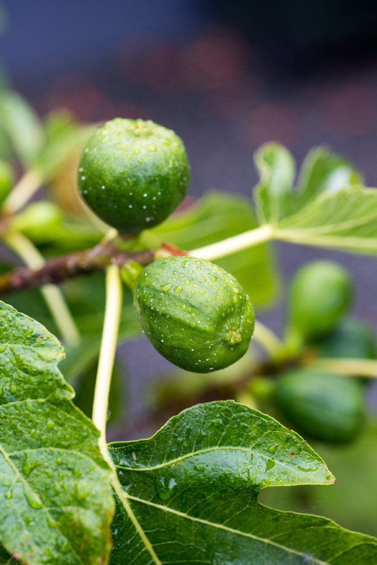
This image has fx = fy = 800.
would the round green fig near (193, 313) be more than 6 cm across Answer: nope
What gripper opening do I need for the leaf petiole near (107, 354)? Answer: roughly 0.4 cm
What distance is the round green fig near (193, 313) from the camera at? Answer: roughly 21.6 cm
